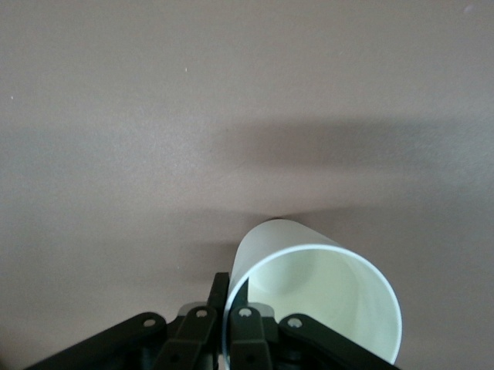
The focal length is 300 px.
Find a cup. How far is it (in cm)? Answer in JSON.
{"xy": [299, 273], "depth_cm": 19.9}
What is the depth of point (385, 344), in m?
0.131
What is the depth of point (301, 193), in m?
0.202
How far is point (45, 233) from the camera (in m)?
0.217
